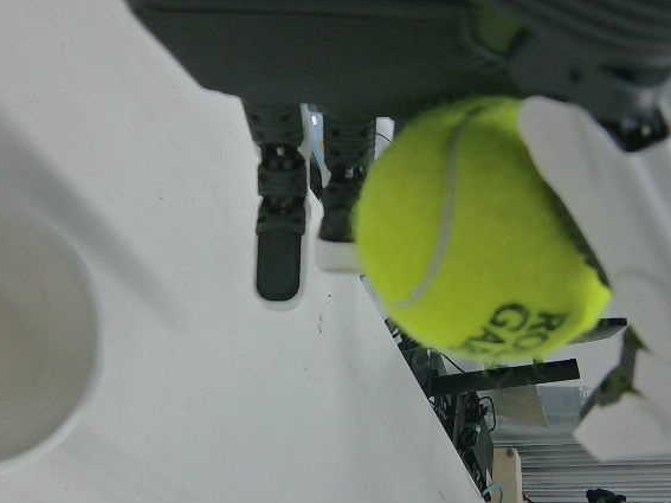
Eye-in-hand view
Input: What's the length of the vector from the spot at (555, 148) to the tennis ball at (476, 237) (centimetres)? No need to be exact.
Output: 3 centimetres
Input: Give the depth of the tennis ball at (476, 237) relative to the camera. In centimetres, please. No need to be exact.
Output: 11 centimetres
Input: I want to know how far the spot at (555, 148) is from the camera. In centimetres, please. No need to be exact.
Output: 8 centimetres
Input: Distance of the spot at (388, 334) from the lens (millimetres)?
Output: 844 millimetres
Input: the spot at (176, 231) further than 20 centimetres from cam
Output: yes
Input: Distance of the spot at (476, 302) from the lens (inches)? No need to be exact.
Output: 4 inches
